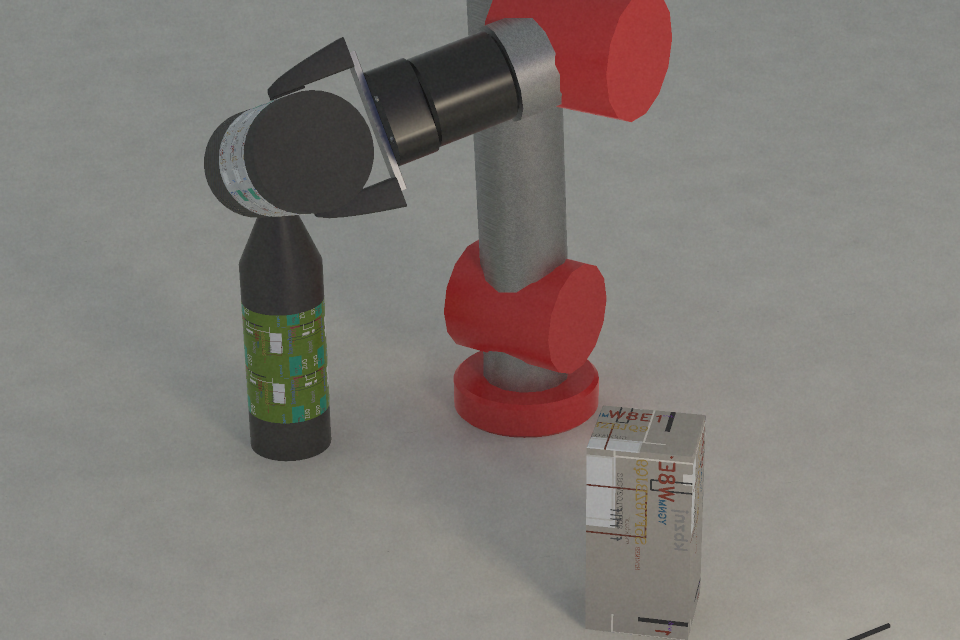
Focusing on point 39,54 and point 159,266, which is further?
point 39,54

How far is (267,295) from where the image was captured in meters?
2.02

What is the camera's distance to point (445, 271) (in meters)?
2.47

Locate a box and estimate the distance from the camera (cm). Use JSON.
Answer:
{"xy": [644, 521], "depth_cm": 177.5}

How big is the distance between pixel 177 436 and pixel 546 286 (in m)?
0.38

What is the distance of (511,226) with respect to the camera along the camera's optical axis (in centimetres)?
205.6

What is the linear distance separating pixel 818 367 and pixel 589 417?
0.26 metres

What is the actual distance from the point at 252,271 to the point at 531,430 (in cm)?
30.9

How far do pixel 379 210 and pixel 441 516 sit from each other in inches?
13.64

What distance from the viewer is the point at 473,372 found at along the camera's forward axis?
217.3cm

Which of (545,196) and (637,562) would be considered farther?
(545,196)

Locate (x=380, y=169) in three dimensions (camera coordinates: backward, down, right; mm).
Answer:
(-2745, -184, -121)

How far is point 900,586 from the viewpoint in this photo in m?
1.88

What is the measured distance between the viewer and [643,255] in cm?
250.2

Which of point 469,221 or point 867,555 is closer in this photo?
point 867,555

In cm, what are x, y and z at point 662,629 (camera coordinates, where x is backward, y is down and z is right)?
(-181.5, 24.9, 14.7)

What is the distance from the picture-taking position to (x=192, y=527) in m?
1.99

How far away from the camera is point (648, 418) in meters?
1.80
